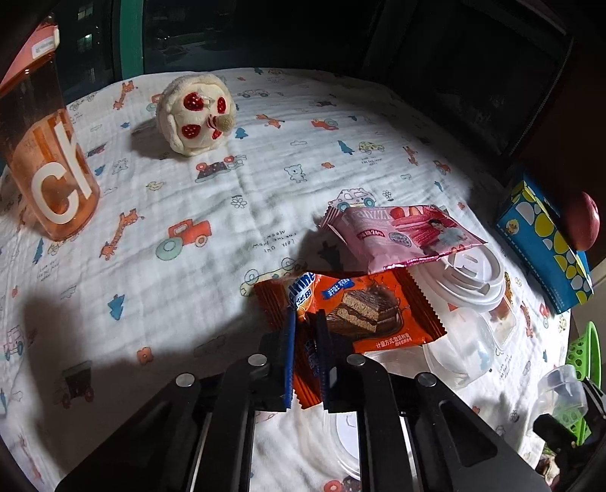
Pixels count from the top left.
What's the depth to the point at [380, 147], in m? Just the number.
0.289

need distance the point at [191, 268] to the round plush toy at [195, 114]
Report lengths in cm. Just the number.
13.7

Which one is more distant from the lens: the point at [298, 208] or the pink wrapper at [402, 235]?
point at [298, 208]

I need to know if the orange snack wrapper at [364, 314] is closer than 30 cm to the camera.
yes

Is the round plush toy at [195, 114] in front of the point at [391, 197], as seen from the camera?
yes

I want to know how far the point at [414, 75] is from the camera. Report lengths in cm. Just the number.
44.7

